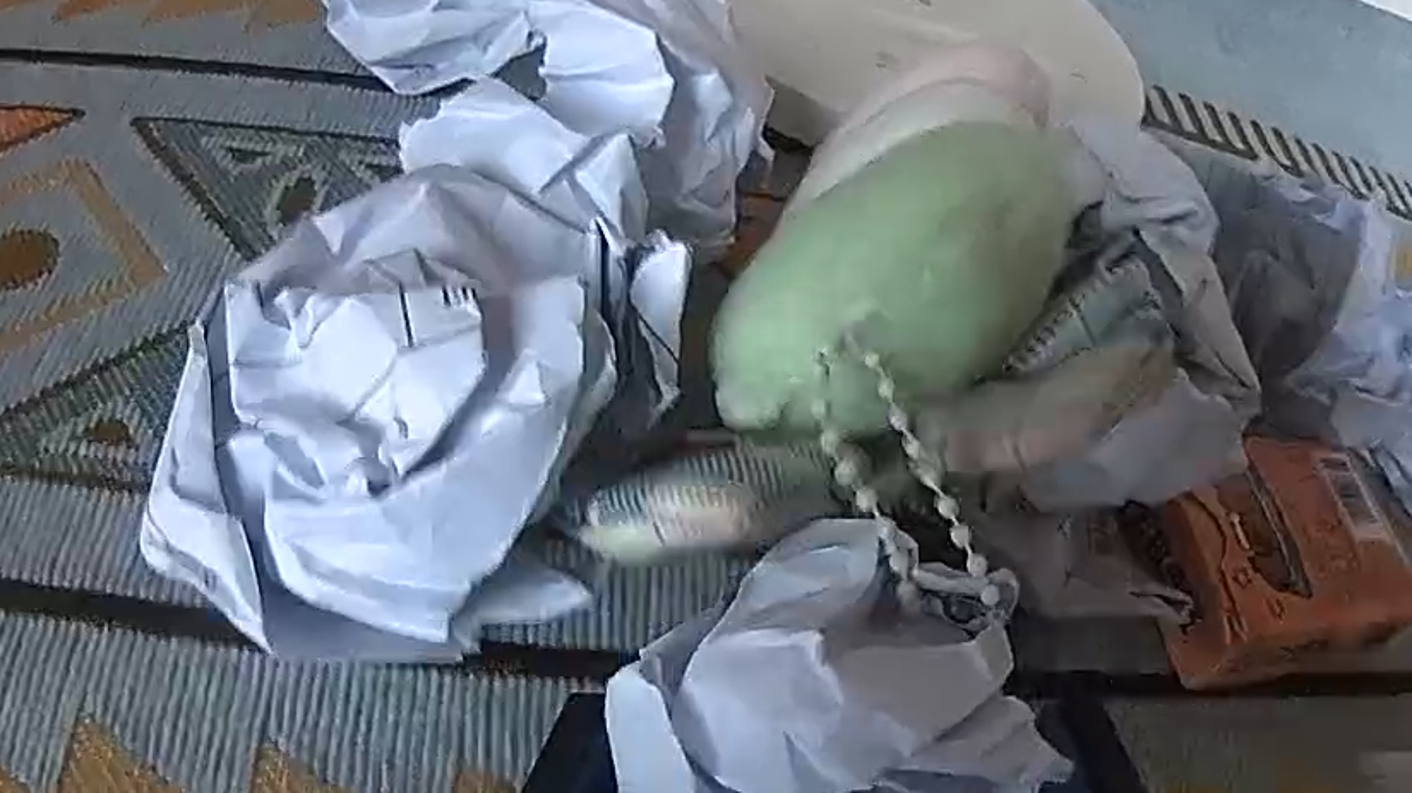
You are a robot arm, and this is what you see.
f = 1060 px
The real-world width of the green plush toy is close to 2.9 cm.
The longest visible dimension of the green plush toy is 4.9 cm.
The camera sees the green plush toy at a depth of 11.6 cm.
